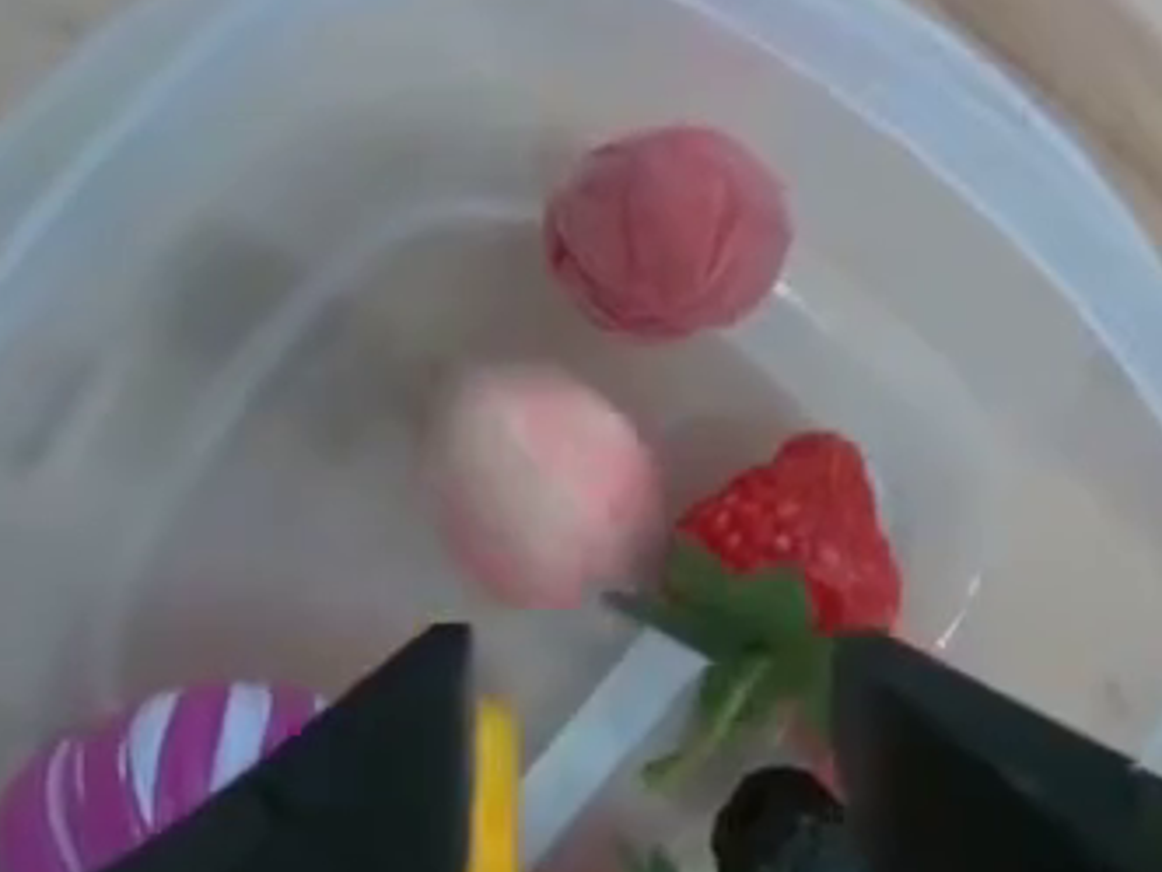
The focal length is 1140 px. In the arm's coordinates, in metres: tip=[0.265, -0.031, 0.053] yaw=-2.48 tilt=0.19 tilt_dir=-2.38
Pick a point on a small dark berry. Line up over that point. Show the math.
Small dark berry: pixel (785, 852)
Going straight down, the gripper lands at: (597, 524)
Offset right in the picture ≈ 0.033 m
Offset up in the picture ≈ -0.062 m
Picture right, in the arm's axes = (cos(yaw), sin(yaw)) = (cos(-2.48), sin(-2.48)) = (-0.789, -0.614)
Picture up, in the arm's axes = (-sin(yaw), cos(yaw)) = (0.614, -0.789)
Move = offset right · picture right + offset up · picture up = 0.033 · (-0.789, -0.614) + (-0.062) · (0.614, -0.789) = (-0.064, 0.029) m
Goal = tip + move = (0.265, -0.031) + (-0.064, 0.029) = (0.201, -0.002) m
Distance to move = √((-0.064)² + 0.029²) = 0.070 m
Lined up to begin with (within 0.02 m)? 0.070 ≥ 0.02, so no
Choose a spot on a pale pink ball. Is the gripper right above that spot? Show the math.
Pale pink ball: pixel (533, 485)
Going straight down, the gripper lands at: (597, 524)
Offset right in the picture ≈ -0.008 m
Offset up in the picture ≈ 0.006 m
Picture right, in the arm's axes = (cos(yaw), sin(yaw)) = (cos(-2.48), sin(-2.48)) = (-0.789, -0.614)
Picture up, in the arm's axes = (-sin(yaw), cos(yaw)) = (0.614, -0.789)
Move = offset right · picture right + offset up · picture up = -0.008 · (-0.789, -0.614) + 0.006 · (0.614, -0.789) = (0.010, 0.000) m
Goal = tip + move = (0.265, -0.031) + (0.010, 0.000) = (0.275, -0.031) m
Distance to move = √(0.010² + 0.000²) = 0.010 m
Lined up (within 0.02 m)? 0.010 < 0.02, so yes
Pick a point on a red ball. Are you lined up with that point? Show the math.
Red ball: pixel (666, 225)
Going straight down, the gripper lands at: (597, 524)
Offset right in the picture ≈ 0.009 m
Offset up in the picture ≈ 0.037 m
Picture right, in the arm's axes = (cos(yaw), sin(yaw)) = (cos(-2.48), sin(-2.48)) = (-0.789, -0.614)
Picture up, in the arm's axes = (-sin(yaw), cos(yaw)) = (0.614, -0.789)
Move = offset right · picture right + offset up · picture up = 0.009 · (-0.789, -0.614) + 0.037 · (0.614, -0.789) = (0.016, -0.035) m
Goal = tip + move = (0.265, -0.031) + (0.016, -0.035) = (0.281, -0.066) m
Distance to move = √(0.016² + (-0.035)²) = 0.038 m
Lined up (within 0.02 m)? 0.038 ≥ 0.02, so no
